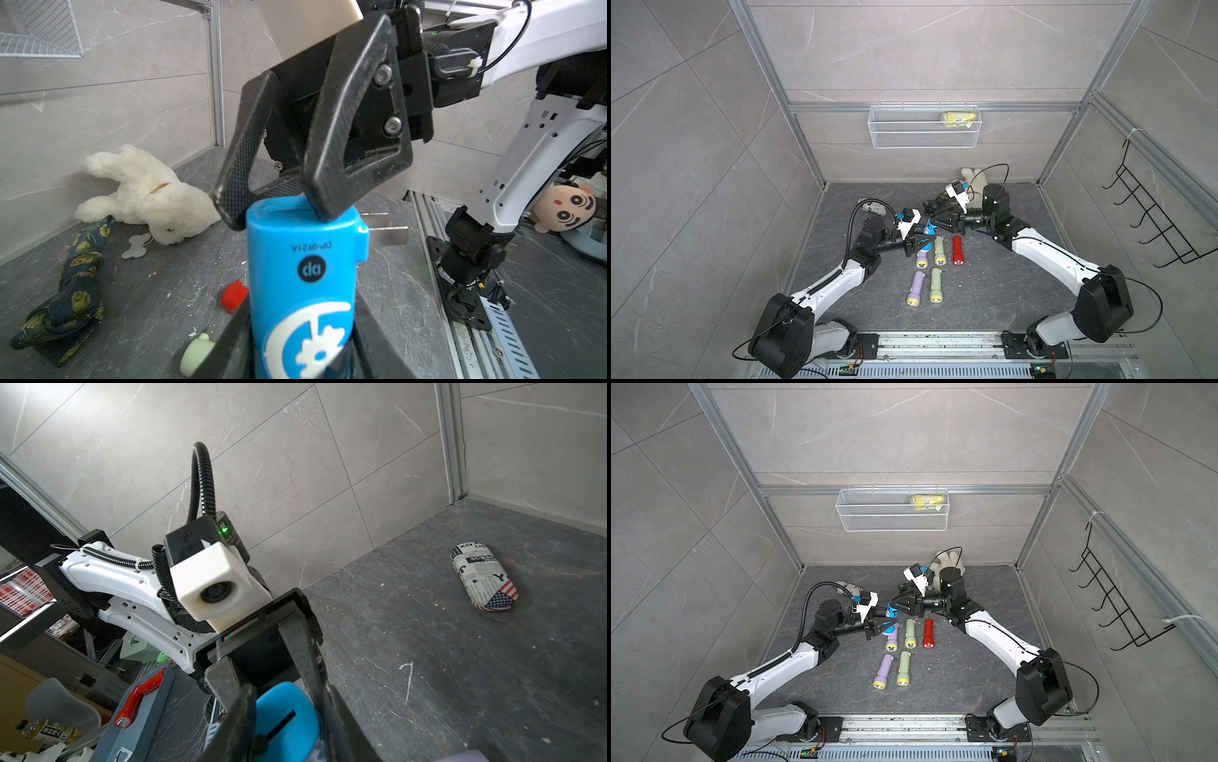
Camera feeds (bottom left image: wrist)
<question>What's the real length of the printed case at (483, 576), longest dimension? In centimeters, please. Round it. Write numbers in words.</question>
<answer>fifteen centimetres</answer>
